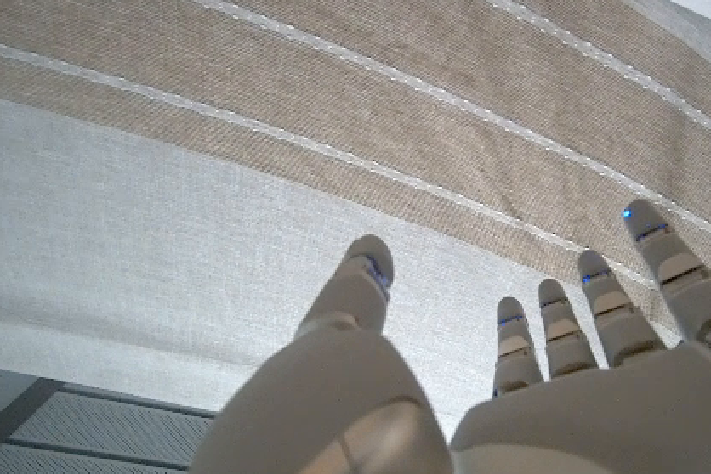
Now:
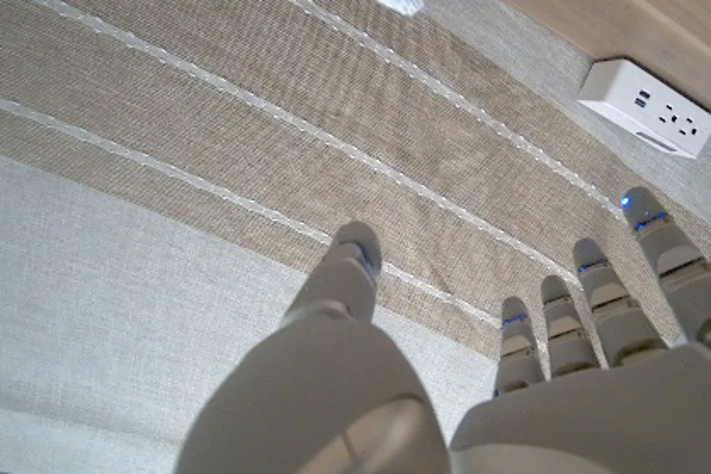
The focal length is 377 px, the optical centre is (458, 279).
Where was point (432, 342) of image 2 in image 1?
[504, 268]
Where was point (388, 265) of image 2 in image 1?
[457, 196]
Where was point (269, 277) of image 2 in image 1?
[350, 219]
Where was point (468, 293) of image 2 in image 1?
[537, 216]
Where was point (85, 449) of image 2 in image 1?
[217, 380]
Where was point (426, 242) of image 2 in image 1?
[493, 169]
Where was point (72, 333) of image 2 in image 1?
[194, 283]
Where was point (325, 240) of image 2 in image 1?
[397, 177]
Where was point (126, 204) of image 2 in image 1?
[222, 162]
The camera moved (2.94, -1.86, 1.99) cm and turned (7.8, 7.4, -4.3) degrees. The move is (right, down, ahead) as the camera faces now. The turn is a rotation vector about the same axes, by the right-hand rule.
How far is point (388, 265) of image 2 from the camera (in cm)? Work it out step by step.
Match in image 1: (457, 196)
Lens distortion: small
Without the rotation = (457, 196) rotated by (-7.8, -7.4, 4.3) degrees = (413, 246)
Shift in x = 413 - 388 = 25 px
Pixels from centre = 413 - 458 = -45 px
Depth = (focal length * move right - pixels from centre * move ahead) / shift = (377 * 2.94 - (-45) * 1.99) / 25 = (1108.38 - (-89.55)) / 25 = 1197.93 / 25 = 47.9 cm
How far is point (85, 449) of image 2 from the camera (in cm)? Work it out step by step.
Match in image 1: (217, 380)
Lens distortion: small, but non-square pixels can throw off triangulation
Estimated depth ~ 53.2 cm
